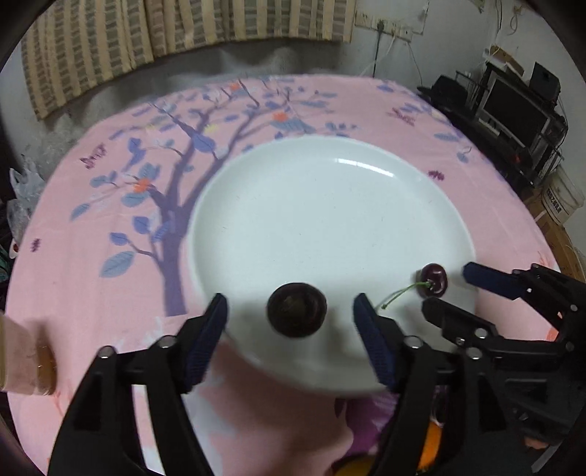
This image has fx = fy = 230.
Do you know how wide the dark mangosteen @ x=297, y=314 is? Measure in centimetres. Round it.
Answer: 4 cm.
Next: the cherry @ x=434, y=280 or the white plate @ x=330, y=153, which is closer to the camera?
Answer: The cherry.
